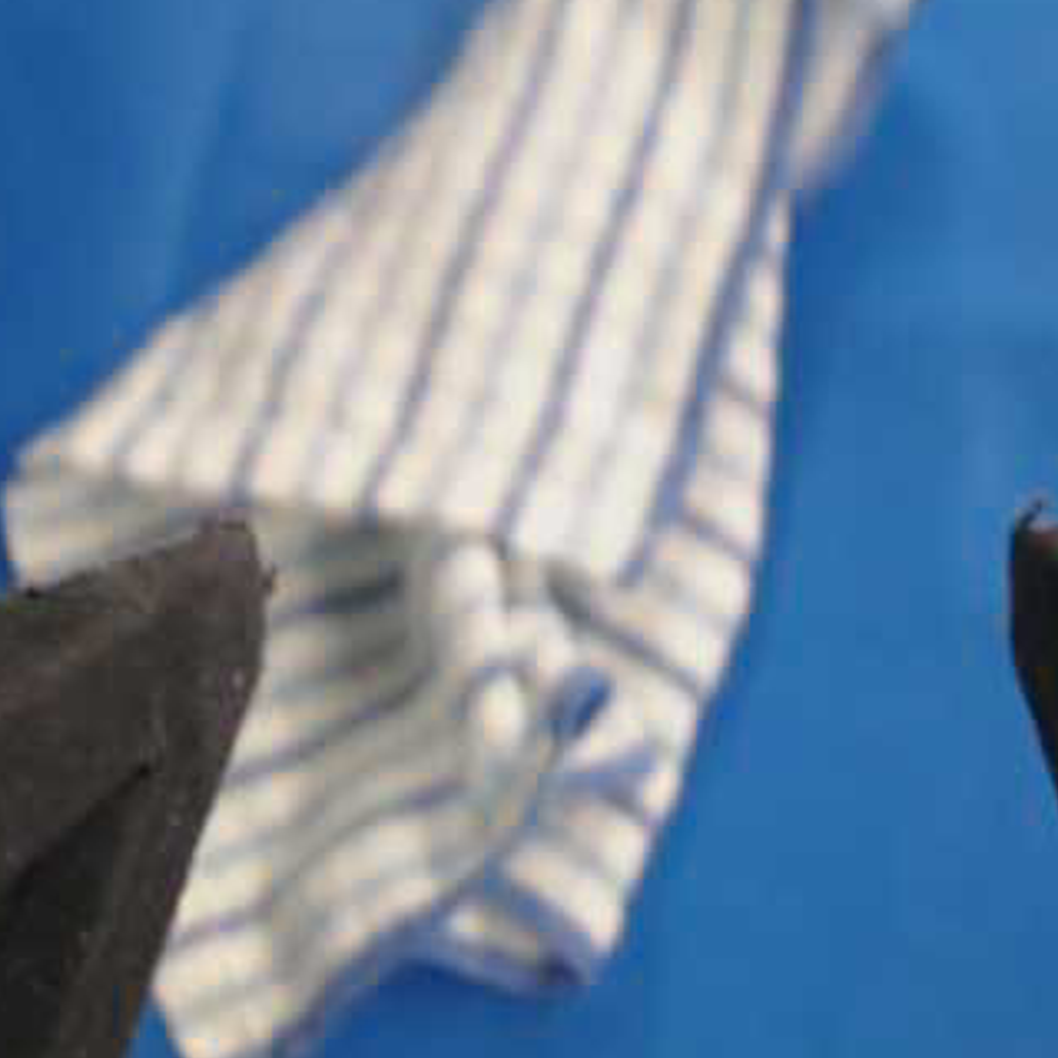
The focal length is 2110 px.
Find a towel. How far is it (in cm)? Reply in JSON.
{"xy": [479, 399], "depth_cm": 43.2}
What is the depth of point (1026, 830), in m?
0.411
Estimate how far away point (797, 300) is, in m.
0.455
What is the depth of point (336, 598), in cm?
42.1
